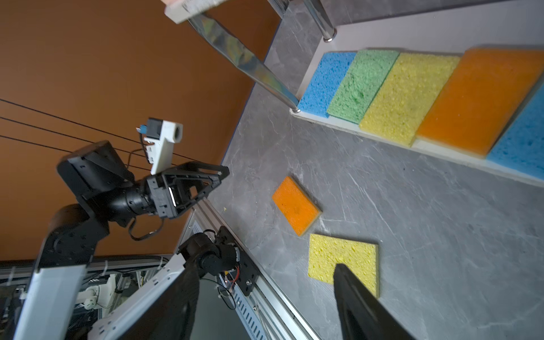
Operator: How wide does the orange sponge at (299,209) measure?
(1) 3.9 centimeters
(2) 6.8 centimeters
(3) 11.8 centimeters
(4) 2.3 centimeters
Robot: 2
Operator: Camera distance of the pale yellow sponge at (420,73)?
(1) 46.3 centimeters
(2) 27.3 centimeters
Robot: 2
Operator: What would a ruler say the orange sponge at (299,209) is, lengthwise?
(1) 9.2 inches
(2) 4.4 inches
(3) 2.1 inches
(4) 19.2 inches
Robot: 2
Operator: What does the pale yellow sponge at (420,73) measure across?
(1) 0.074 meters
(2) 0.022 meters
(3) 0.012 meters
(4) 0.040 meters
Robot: 1
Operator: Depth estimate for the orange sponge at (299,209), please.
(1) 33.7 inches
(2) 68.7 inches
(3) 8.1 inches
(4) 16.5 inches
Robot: 4
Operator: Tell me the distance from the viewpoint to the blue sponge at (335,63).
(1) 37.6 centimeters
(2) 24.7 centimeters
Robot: 1
